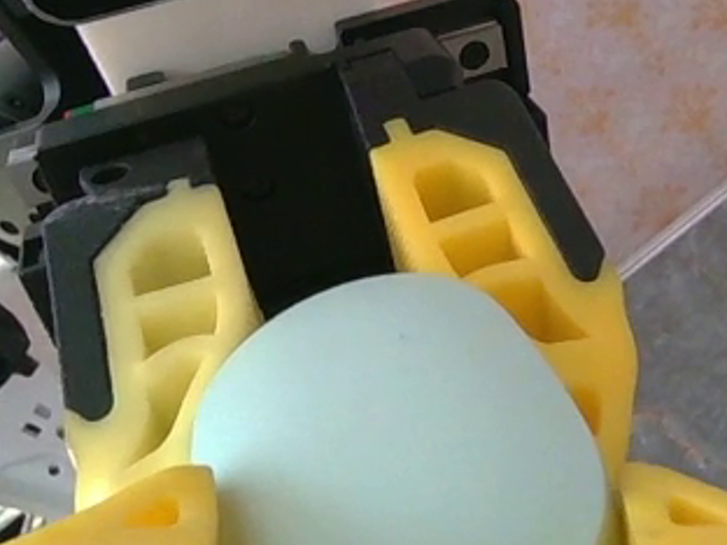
The range from the camera to point x=576, y=448 is nine centimetres.
Point x=539, y=485 lies at roughly nine centimetres from the camera.
Straight-line distance, point x=157, y=539 to point x=518, y=136: eight centimetres.
